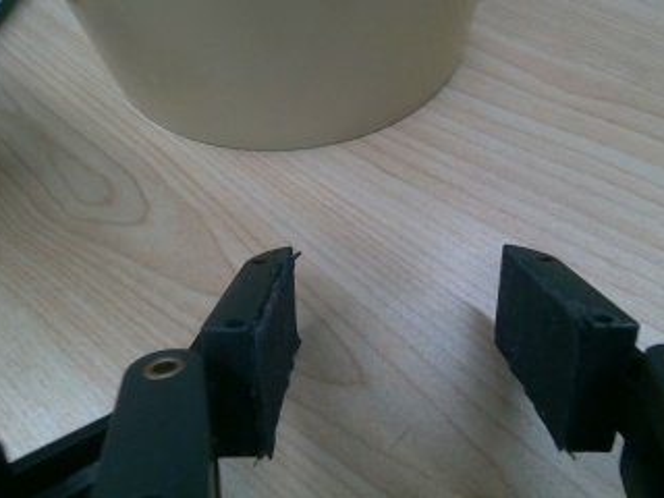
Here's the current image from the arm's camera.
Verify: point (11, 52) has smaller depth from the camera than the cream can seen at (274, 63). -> no
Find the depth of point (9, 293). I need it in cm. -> about 12.0 cm
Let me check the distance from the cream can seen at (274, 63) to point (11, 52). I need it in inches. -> about 4.8 in
